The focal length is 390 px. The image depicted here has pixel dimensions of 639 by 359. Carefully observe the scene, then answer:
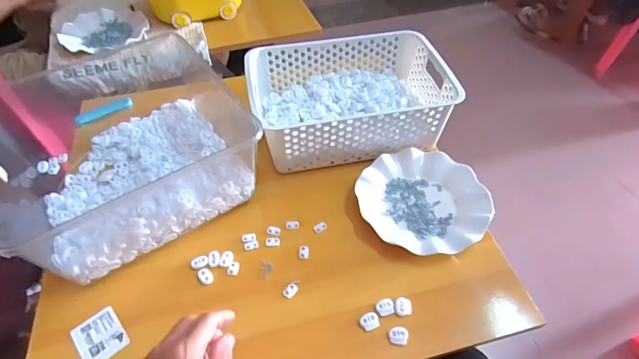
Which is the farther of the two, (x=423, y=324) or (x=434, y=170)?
(x=434, y=170)

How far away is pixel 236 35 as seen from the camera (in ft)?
2.940

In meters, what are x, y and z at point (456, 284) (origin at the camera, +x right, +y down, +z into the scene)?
(0.173, 0.133, 0.487)

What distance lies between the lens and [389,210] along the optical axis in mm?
564

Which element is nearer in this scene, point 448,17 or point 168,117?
point 168,117

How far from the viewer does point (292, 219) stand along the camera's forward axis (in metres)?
0.562

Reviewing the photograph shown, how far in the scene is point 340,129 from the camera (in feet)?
1.819

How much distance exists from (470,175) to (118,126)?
570 mm

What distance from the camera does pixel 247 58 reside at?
2.027ft

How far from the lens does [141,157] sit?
0.616 meters

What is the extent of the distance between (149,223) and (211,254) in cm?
8.9

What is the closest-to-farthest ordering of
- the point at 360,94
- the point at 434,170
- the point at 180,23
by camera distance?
the point at 434,170, the point at 360,94, the point at 180,23

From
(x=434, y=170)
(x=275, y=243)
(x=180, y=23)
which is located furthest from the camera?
(x=180, y=23)

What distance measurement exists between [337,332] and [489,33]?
191.0 cm

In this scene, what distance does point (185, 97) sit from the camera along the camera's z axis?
692mm

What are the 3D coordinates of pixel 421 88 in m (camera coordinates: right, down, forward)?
(0.179, -0.160, 0.678)

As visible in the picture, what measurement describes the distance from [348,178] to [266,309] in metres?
0.242

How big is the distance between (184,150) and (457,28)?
5.983ft

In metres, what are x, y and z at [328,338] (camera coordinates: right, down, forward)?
(0.011, 0.189, 0.460)

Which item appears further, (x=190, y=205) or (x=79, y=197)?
(x=79, y=197)

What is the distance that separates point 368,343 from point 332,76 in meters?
0.445

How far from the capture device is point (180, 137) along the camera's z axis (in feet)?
2.055

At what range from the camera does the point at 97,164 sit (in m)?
0.620
